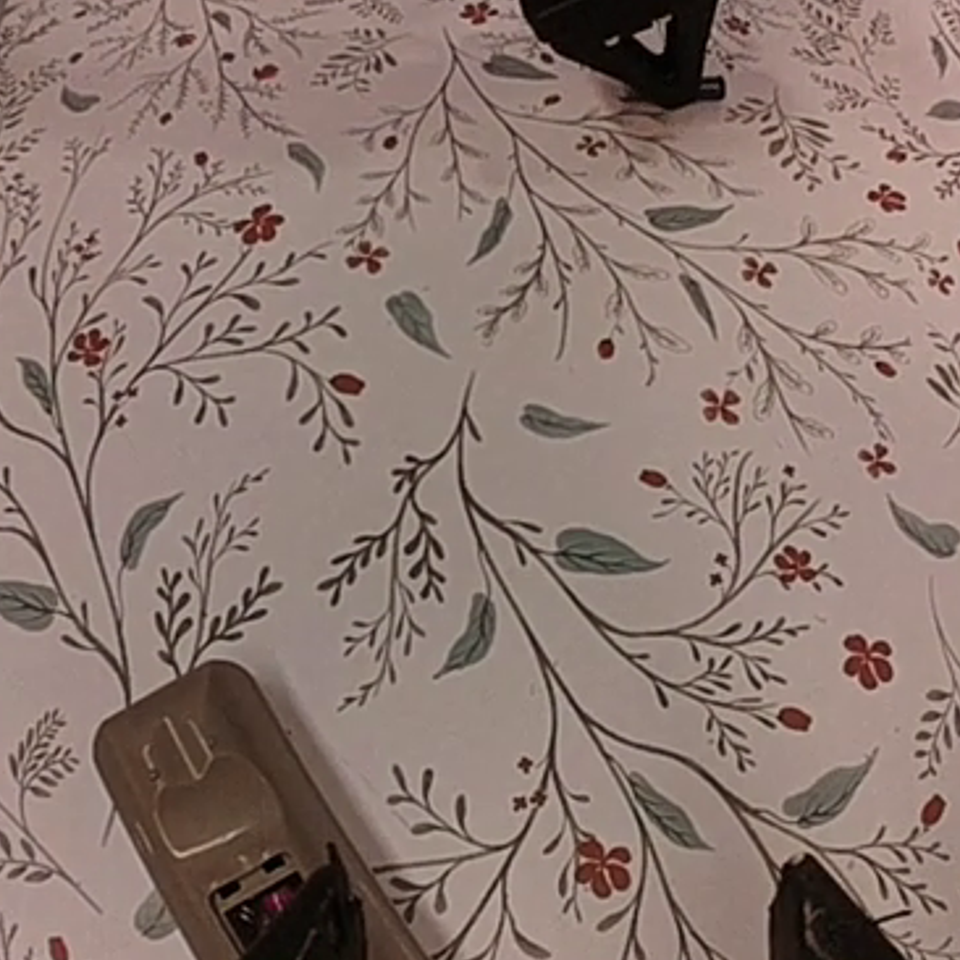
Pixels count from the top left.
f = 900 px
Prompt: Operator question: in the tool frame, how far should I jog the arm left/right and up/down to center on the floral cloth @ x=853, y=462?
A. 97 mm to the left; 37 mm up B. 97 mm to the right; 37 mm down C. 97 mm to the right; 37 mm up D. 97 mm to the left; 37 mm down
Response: B

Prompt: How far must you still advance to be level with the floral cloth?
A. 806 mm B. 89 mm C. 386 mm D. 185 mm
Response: D

